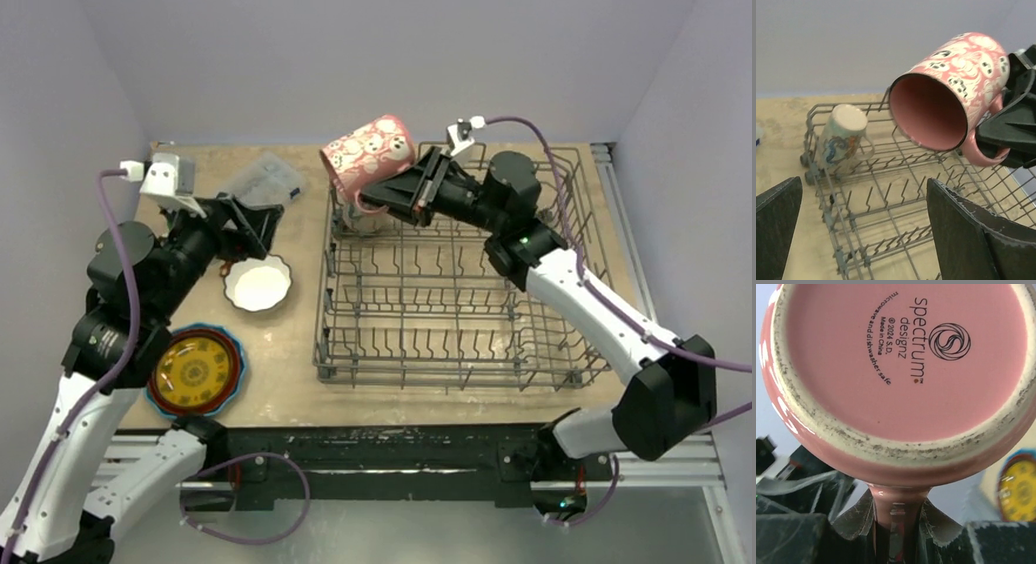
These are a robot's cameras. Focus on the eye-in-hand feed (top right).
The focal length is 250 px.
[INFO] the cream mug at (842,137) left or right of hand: Left.
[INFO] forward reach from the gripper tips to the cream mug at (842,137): 24.6 cm.
